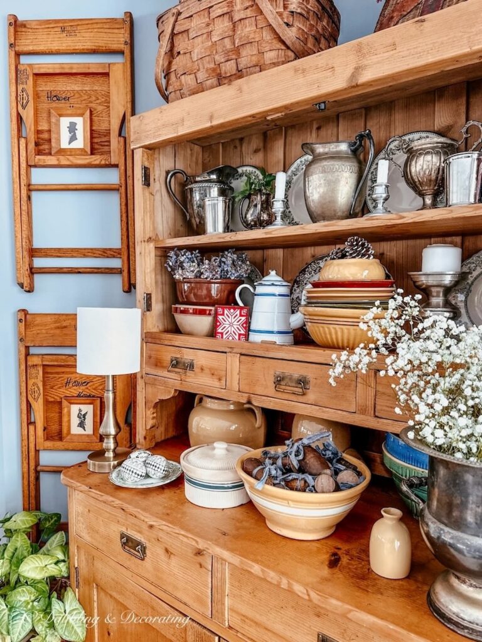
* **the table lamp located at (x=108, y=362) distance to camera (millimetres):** 1722
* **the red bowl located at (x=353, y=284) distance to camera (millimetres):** 1481
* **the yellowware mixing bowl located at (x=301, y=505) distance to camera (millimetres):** 1332
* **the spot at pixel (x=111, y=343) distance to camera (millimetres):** 1721
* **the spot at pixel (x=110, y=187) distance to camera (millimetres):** 2244
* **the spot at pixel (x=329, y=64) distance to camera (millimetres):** 1454
